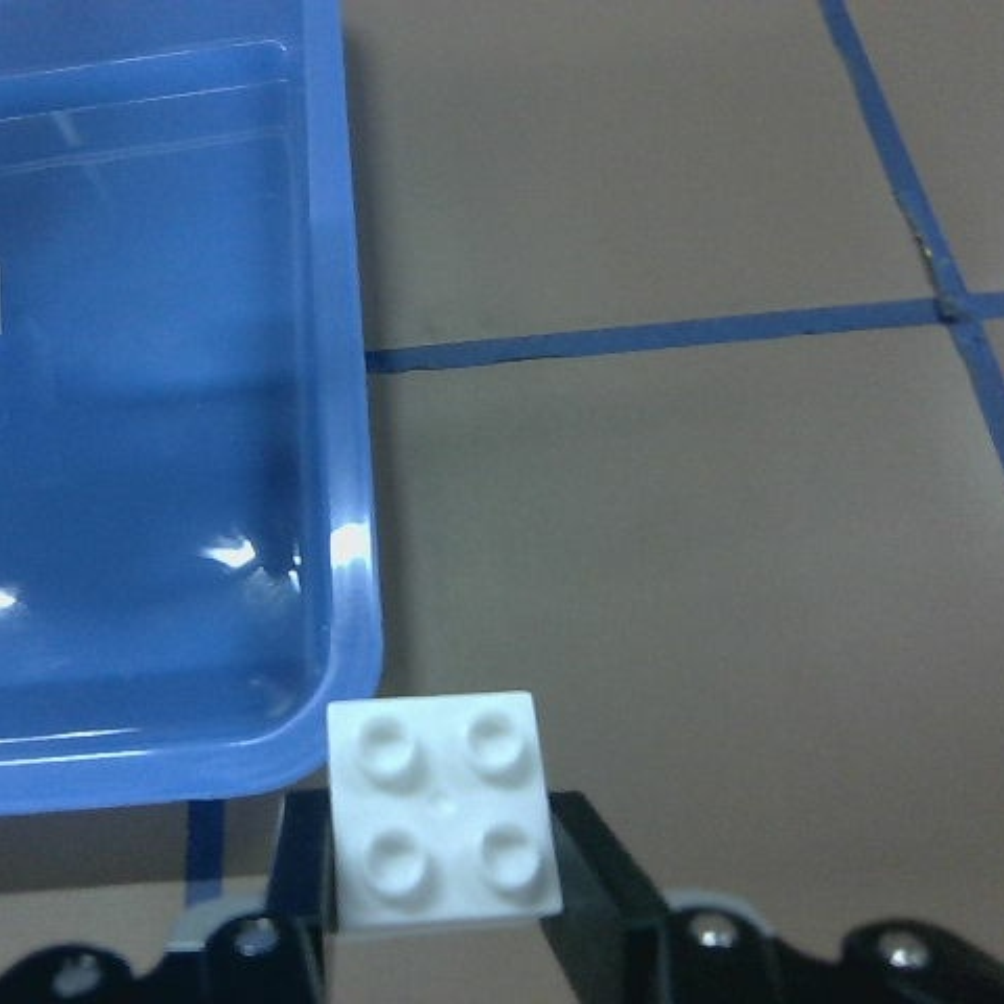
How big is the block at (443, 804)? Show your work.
Actual span ≈ 3.3 cm
Edges: (437, 698), (450, 925)
Apparent span = √((450 − 437)² + (925 − 698)²) = 227 px
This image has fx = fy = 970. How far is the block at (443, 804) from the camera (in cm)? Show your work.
Distance = focal length × actual span ÷ apparent span = 970 × 3.3 ÷ 227 = 14.1 cm
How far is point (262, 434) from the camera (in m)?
0.316
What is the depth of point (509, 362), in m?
0.319
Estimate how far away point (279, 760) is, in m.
0.236
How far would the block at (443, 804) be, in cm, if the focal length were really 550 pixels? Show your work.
Distance = focal length × actual span ÷ apparent span = 550 × 3.3 ÷ 227 = 8.0 cm
